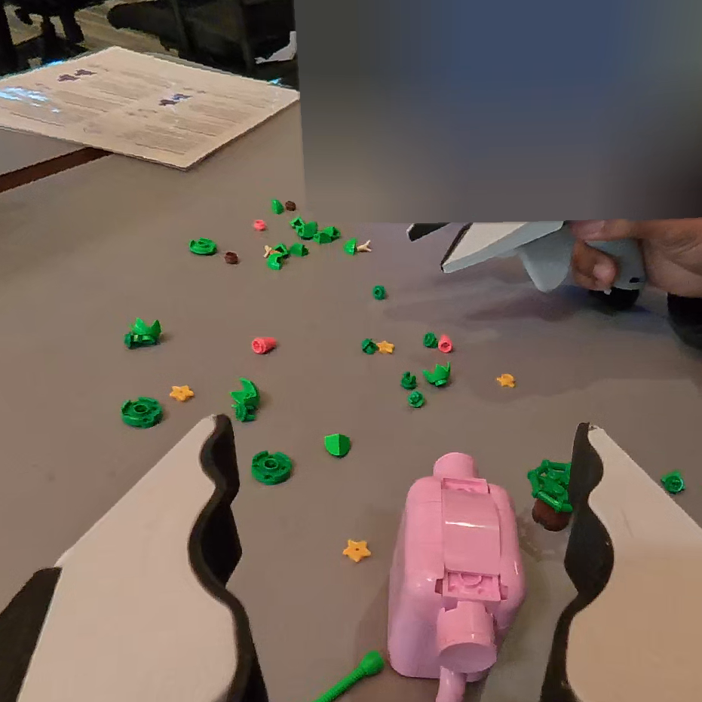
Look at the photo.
Tell me how far into the scene point 485,320 sits, measured from the camera.
about 37.6 centimeters
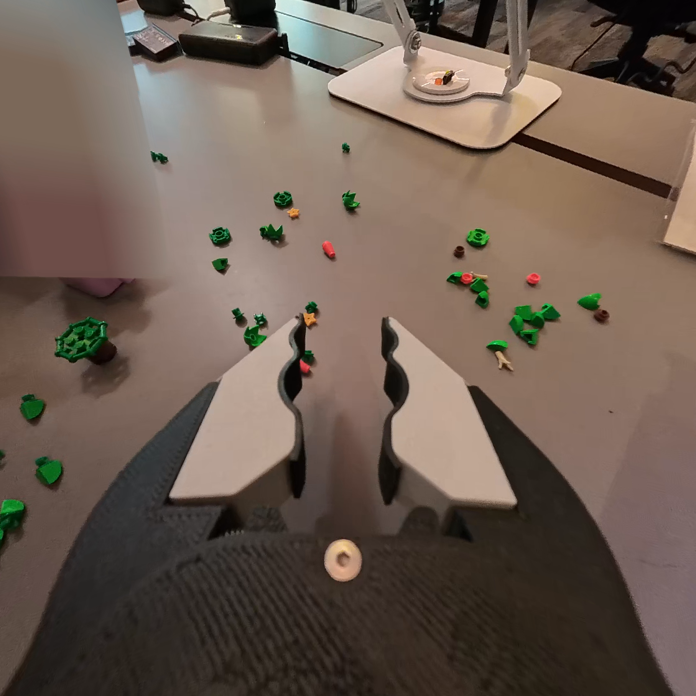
Tell me how far into the scene point 258,450 sits, measured from the camera.
about 7.2 centimeters
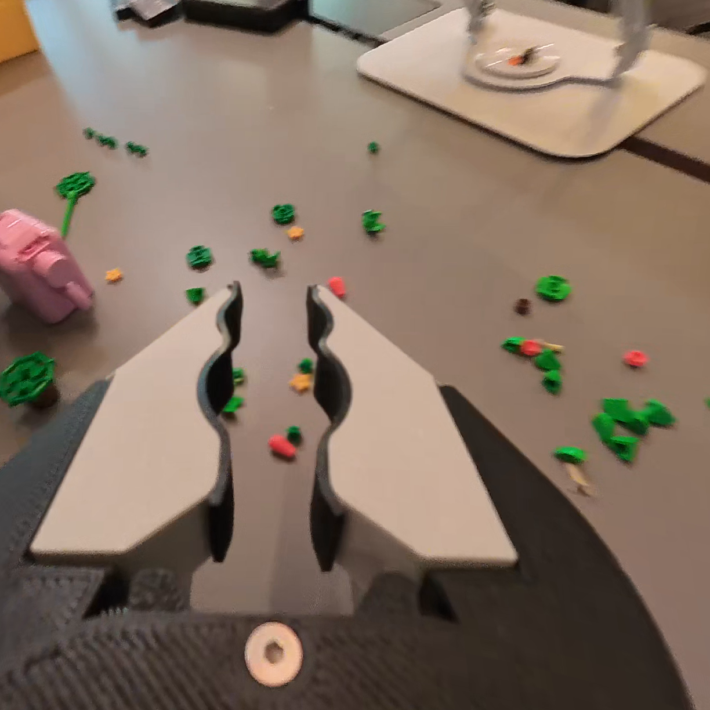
Tell me how far into the scene point 65,100 sits, measured from the camera.
about 38.8 centimeters
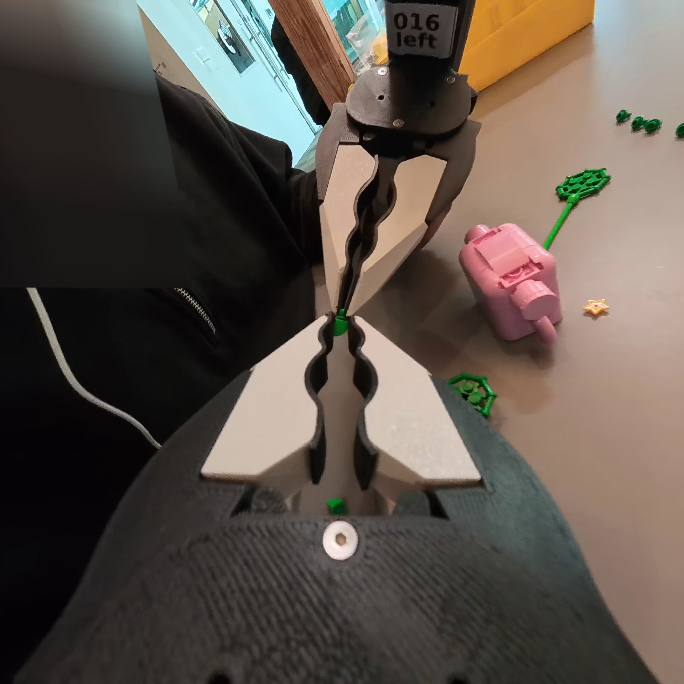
Tell me how far into the scene point 378,253 sits, measured from the camera.
about 14.9 centimeters
